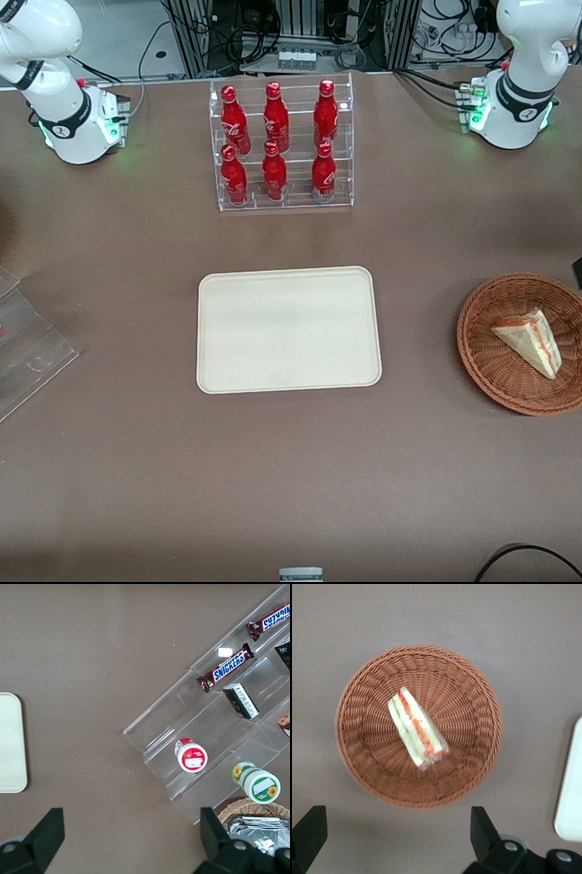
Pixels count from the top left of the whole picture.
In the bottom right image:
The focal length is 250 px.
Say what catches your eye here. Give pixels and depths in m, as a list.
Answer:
- basket (357, 747): 0.459 m
- sandwich (417, 729): 0.380 m

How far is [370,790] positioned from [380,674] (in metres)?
0.213

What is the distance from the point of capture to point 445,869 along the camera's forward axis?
0.537 metres

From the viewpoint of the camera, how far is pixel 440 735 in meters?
0.404

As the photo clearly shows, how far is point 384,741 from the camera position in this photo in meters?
0.473

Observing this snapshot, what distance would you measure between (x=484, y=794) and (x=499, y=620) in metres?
0.337

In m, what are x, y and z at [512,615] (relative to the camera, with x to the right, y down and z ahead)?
(0.136, -0.205, 0.455)

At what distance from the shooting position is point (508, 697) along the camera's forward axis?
48.0 centimetres

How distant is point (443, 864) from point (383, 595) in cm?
56.1

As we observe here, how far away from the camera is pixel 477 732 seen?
470 millimetres

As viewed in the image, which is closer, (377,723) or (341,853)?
(377,723)

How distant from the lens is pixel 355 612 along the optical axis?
0.443 meters

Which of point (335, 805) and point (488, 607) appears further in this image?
point (335, 805)

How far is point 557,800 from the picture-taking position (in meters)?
0.518

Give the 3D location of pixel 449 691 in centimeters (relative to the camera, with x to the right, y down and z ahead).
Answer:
(2.3, -6.9, 45.7)

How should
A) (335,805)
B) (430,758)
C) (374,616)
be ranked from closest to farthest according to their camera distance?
(430,758) < (374,616) < (335,805)

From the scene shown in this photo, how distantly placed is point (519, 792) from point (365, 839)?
0.342 metres

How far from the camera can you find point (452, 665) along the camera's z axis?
417mm
